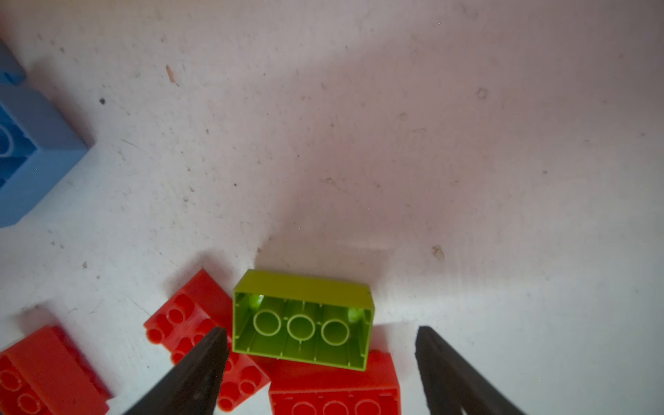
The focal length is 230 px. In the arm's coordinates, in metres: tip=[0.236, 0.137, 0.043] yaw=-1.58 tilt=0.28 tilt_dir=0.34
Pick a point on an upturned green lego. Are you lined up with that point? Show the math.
Upturned green lego: pixel (301, 319)
Where the gripper would land: (319, 317)
Error right in the image ≈ -0.009 m
Error up in the image ≈ -0.005 m
Image right, in the arm's axes = (cos(yaw), sin(yaw)) = (cos(-1.58), sin(-1.58)) = (-0.009, -1.000)
Image up, in the arm's axes = (-sin(yaw), cos(yaw)) = (1.000, -0.009)
Move = error right × image right + error up × image up = -0.009 × (-0.009, -1.000) + (-0.005) × (1.000, -0.009) = (-0.005, 0.009) m
New position = tip + move = (0.236, 0.137) + (-0.005, 0.009) = (0.231, 0.146) m
Distance to move = √((-0.005)² + 0.009²) = 0.010 m
Lined up (within 0.02 m)? 0.010 < 0.02, so yes
